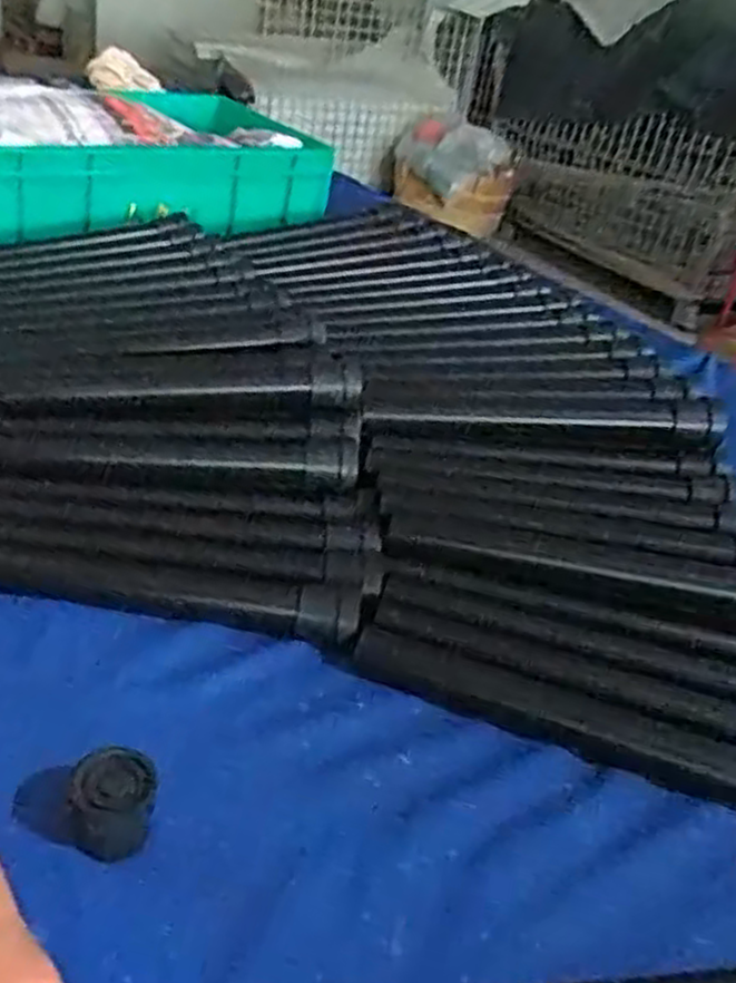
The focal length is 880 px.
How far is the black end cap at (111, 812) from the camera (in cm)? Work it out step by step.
Edges: (111, 746), (111, 864)
Real size ≈ 4.9 cm
Size in pixels = 864 - 746 = 118 px
Distance = focal length · real size / size in pixels = 880 · 4.9 / 118 = 36.5 cm
